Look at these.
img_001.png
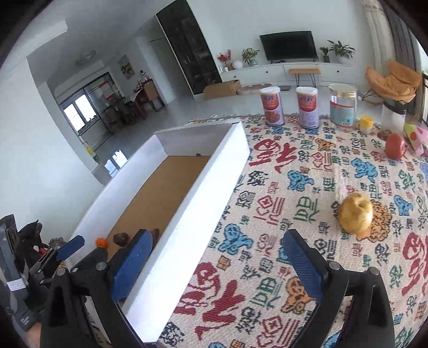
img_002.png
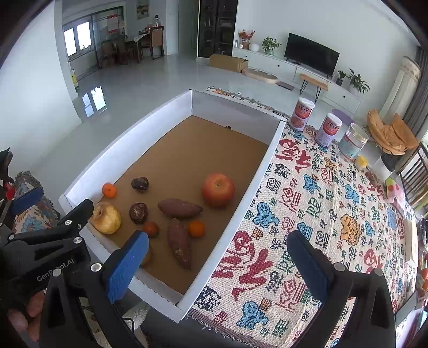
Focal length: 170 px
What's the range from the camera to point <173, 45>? Around 300.7 centimeters
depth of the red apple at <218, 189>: Around 31.9 centimeters
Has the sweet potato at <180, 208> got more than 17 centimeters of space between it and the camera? Yes
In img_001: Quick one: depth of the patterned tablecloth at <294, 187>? Around 31.1 centimeters
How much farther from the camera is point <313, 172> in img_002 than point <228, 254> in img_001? 17.4 centimeters
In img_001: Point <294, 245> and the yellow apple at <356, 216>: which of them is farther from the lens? The yellow apple at <356, 216>
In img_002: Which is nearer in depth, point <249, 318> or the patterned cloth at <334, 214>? Point <249, 318>
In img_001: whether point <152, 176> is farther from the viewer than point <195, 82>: No
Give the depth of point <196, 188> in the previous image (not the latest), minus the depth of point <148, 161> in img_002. -15.8 centimeters
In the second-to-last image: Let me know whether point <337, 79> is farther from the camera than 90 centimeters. Yes
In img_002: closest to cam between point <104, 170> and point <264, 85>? Point <104, 170>
